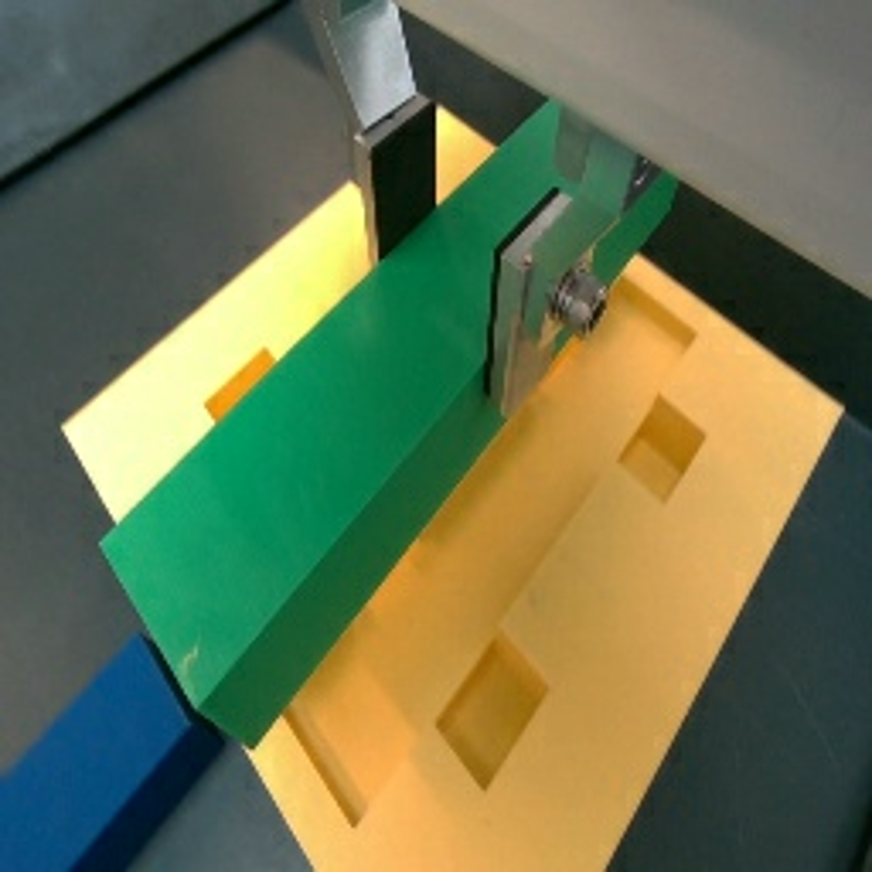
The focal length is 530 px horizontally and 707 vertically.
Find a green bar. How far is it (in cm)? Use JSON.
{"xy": [263, 543], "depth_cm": 10.9}
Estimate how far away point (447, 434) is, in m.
0.128
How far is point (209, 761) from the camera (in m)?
0.215
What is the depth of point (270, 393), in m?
0.124
